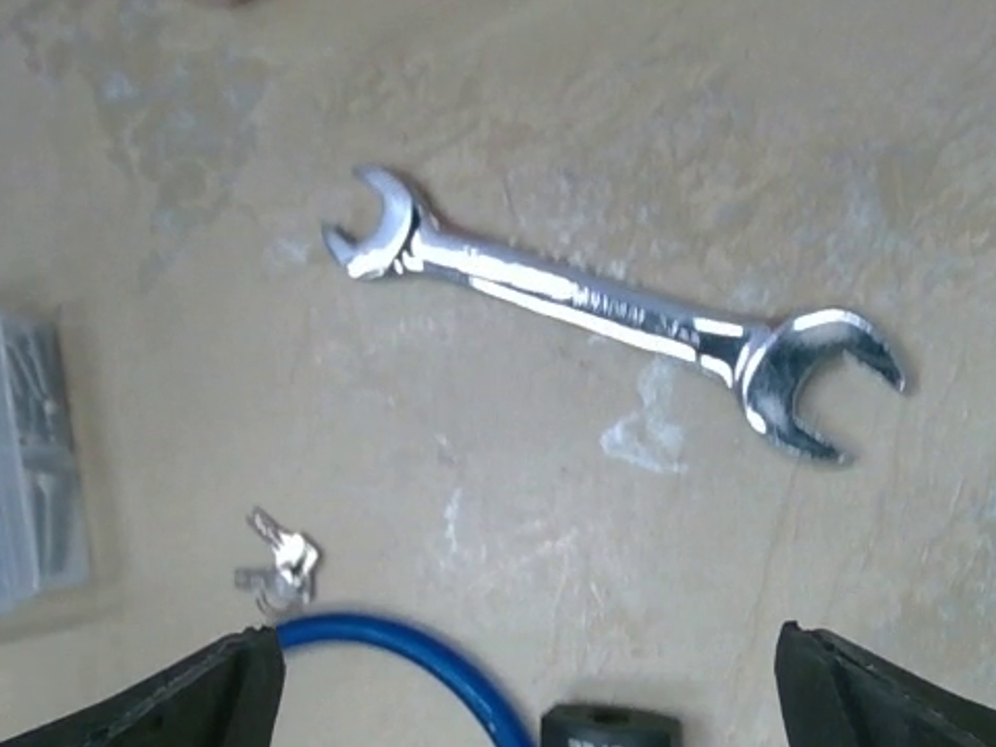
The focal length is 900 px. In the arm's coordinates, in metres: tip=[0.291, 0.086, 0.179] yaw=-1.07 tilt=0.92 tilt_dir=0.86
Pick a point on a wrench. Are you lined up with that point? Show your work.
Wrench: pixel (760, 357)
Where the gripper would land, going straight down: (750, 555)
Gap right in the picture: about 0.006 m
Gap up in the picture: about 0.064 m
Picture right, in the arm's axes = (cos(yaw), sin(yaw)) = (cos(-1.07), sin(-1.07)) = (0.480, -0.877)
Picture up, in the arm's axes = (-sin(yaw), cos(yaw)) = (0.877, 0.480)
Move = gap right * picture right + gap up * picture up = 0.006 * (0.480, -0.877) + 0.064 * (0.877, 0.480) = (0.059, 0.025) m
Goal = tip + move = (0.291, 0.086) + (0.059, 0.025) = (0.350, 0.111) m
Distance to move = sqrt(0.059^2 + 0.025^2) = 0.064 m
Lined up (within 0.02 m)? 0.064 >= 0.02, so no
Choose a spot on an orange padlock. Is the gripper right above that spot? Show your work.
Orange padlock: pixel (613, 743)
Where the gripper would land, going straight down: (750, 555)
Gap right in the picture: about -0.040 m
Gap up in the picture: about -0.060 m
Picture right, in the arm's axes = (cos(yaw), sin(yaw)) = (cos(-1.07), sin(-1.07)) = (0.480, -0.877)
Picture up, in the arm's axes = (-sin(yaw), cos(yaw)) = (0.877, 0.480)
Move = gap right * picture right + gap up * picture up = -0.040 * (0.480, -0.877) + (-0.060) * (0.877, 0.480) = (-0.072, 0.006) m
Goal = tip + move = (0.291, 0.086) + (-0.072, 0.006) = (0.219, 0.092) m
Distance to move = sqrt((-0.072)^2 + 0.006^2) = 0.072 m
Lined up (within 0.02 m)? 0.072 >= 0.02, so no
